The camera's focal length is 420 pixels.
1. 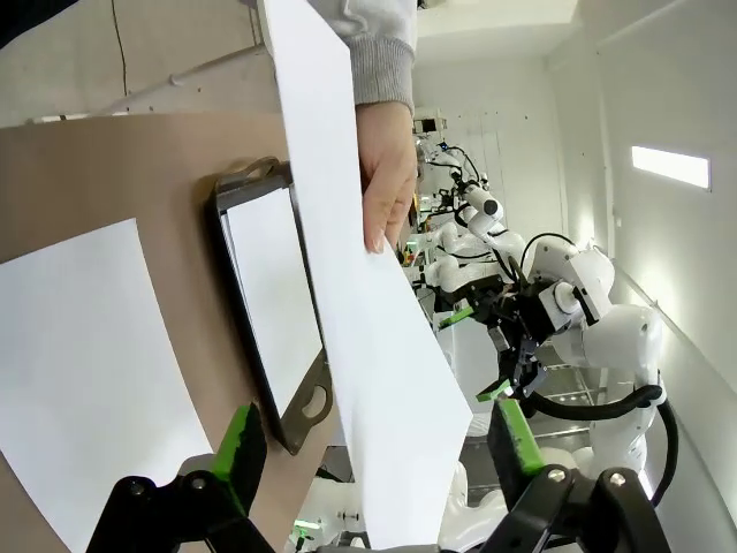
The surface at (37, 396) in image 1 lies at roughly 218 mm from the camera.
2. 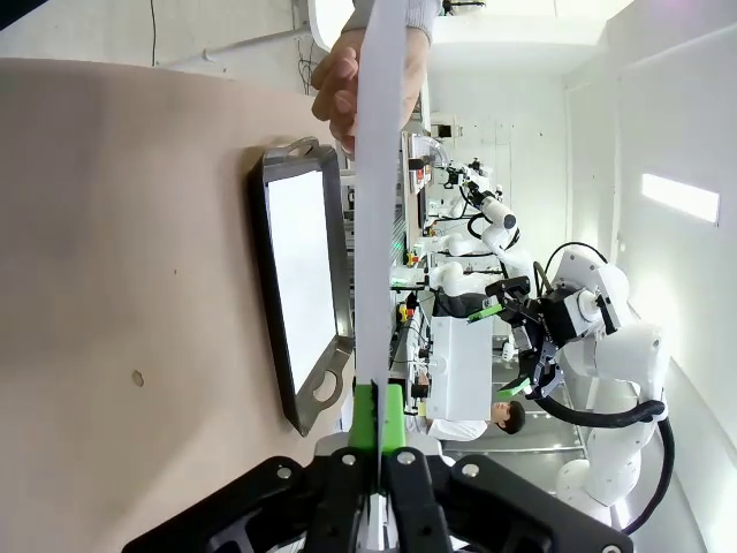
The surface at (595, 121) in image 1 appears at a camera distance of 3392 mm.
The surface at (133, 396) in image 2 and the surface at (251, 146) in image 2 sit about 309 mm from each other.
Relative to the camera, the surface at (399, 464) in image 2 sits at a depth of 101 mm.
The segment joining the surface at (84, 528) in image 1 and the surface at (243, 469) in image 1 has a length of 256 mm.
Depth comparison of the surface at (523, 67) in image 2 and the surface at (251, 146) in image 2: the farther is the surface at (523, 67) in image 2.
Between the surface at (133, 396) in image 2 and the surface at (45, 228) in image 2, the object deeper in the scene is the surface at (133, 396) in image 2.
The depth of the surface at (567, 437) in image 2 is 4032 mm.
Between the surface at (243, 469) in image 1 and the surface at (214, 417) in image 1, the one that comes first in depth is the surface at (243, 469) in image 1.
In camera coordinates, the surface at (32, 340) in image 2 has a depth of 192 mm.
